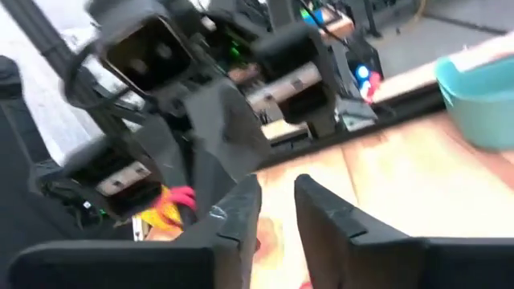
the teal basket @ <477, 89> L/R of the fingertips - Right.
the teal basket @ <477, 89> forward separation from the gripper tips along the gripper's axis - 0.28 metres.
